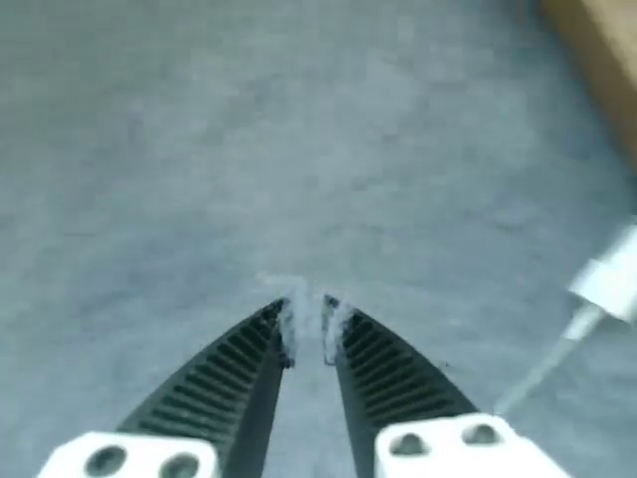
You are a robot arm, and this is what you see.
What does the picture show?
A gripper with two dark ribbed fingers is over a blurry grey surface, with a white object with a thin stem at the right and a brown object in the top right corner.
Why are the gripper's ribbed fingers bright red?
They're not red; they're black or dark grey.
How much distance separates the camera from the point at (597, 51) in cm? Use a full sentence.
The point at (597, 51) is at a depth of 18.8 cm.
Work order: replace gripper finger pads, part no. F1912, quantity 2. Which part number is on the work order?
The part number is F1912.
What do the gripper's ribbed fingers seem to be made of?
They seem to be made of dark rubber or plastic.
Quick one: depth of the point at (363, 80) in cm? Use a full sentence.
The range from the camera to the point at (363, 80) is 23.0 cm.
